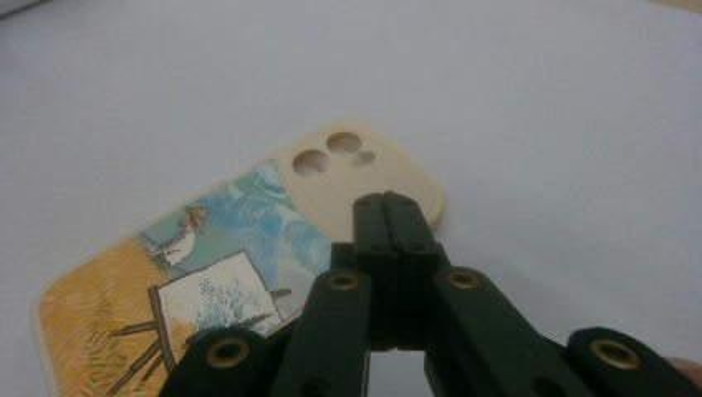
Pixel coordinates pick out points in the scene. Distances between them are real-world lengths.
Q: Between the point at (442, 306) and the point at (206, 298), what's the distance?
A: 4.2 in.
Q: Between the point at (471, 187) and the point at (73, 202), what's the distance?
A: 8.0 in.
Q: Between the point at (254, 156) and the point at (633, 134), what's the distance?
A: 8.4 in.
